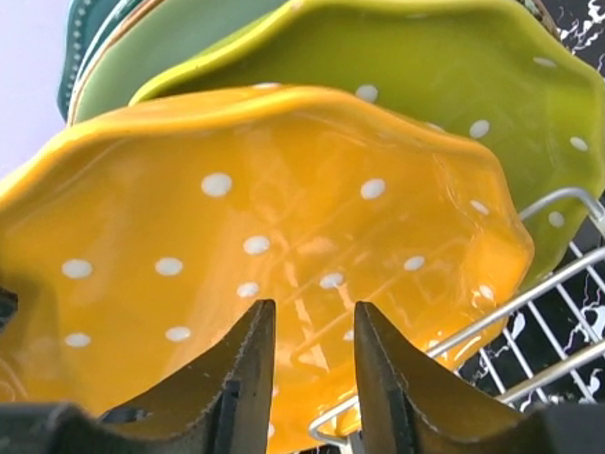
I want the one farther from the camera, the surface at column 179, row 122 or the surface at column 124, row 369. Return JSON.

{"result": "surface at column 124, row 369"}

Camera distance of the surface at column 539, row 44 (cm)? Return JSON.

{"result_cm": 15.4}

Checking: how far is the surface at column 445, row 144 from my camera right now (cm)? Return JSON.

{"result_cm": 13.4}

Where along the depth axis is the surface at column 36, row 124, counting from the camera (cm)? Return JSON.

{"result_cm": 56.7}

